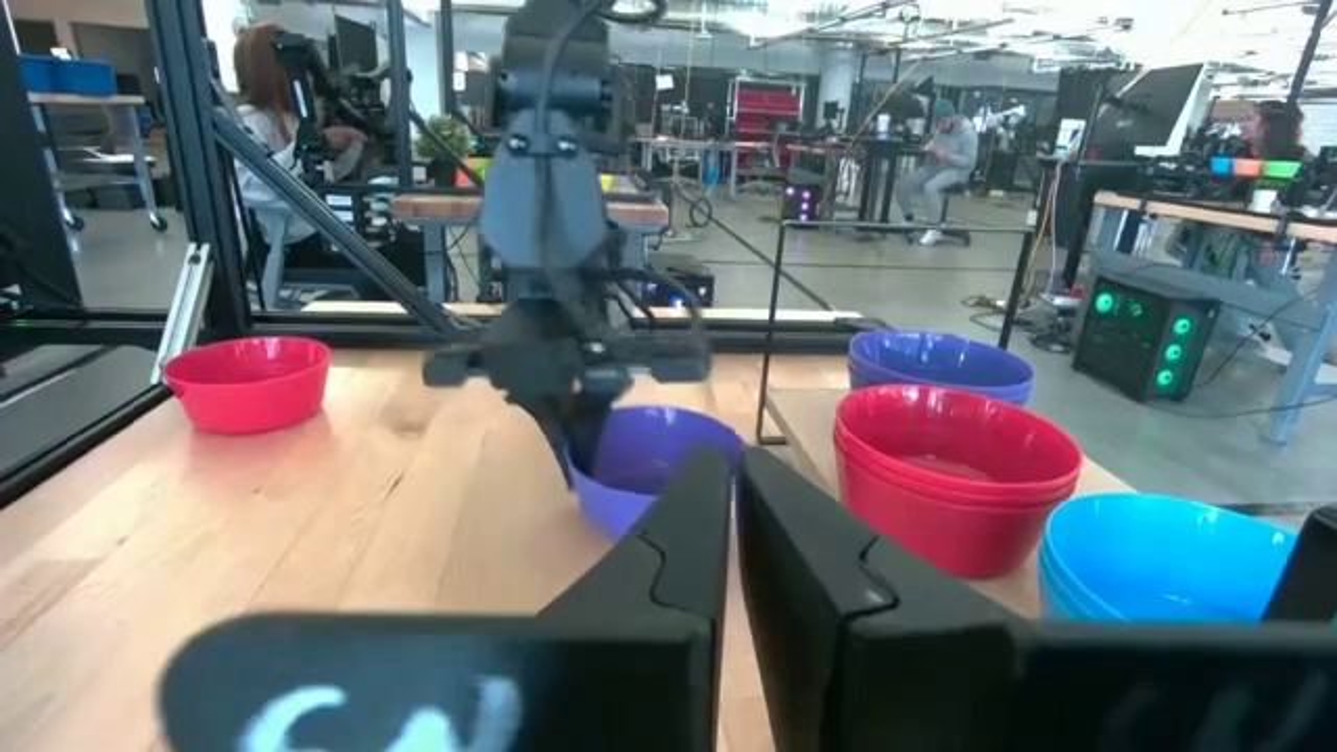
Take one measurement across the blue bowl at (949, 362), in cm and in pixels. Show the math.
Physical size ≈ 12.7 cm
Edges: (849, 349), (1033, 375)
Size in the image = √((1033 - 849)² + (375 - 349)²) = 186 px
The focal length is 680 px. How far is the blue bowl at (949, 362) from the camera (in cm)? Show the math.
Distance = focal length · physical size / size in the image = 680 · 12.7 / 186 = 46.4 cm
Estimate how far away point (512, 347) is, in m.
0.365
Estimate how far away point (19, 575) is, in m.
0.418
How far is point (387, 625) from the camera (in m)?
0.035
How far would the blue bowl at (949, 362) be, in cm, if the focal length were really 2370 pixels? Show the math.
Distance = focal length · physical size / size in the image = 2370 · 12.7 / 186 = 161.8 cm
